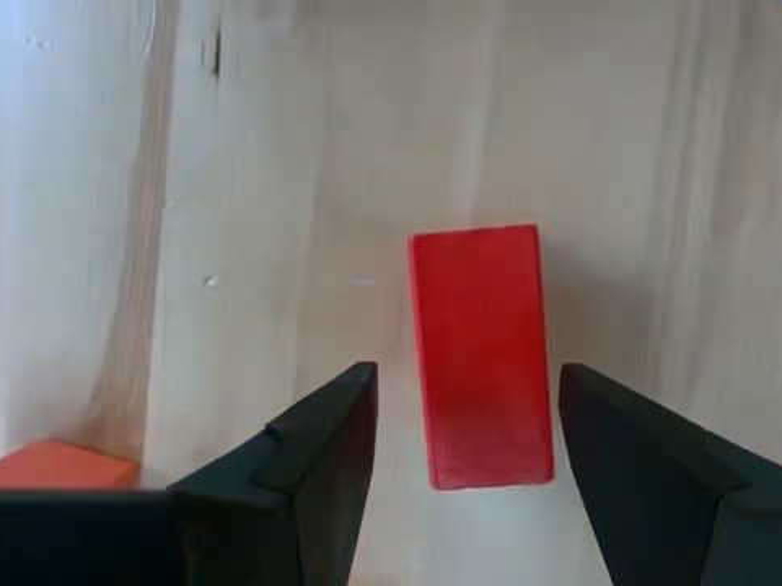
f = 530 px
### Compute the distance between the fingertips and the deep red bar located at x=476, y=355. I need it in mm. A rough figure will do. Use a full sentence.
The fingertips are 11 mm from the deep red bar located at x=476, y=355.

